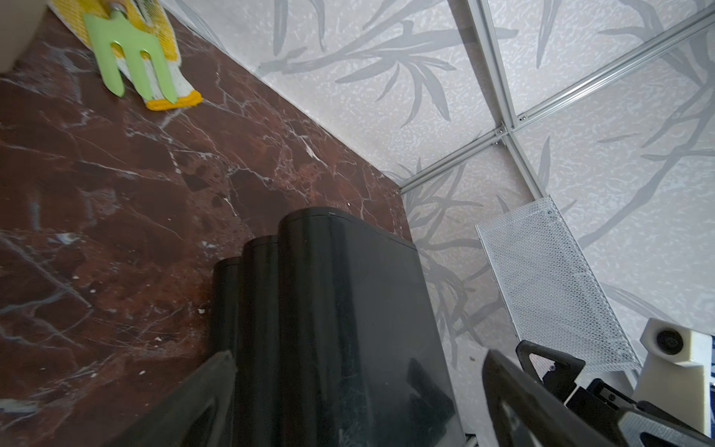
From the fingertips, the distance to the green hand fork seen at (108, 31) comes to 0.421m.
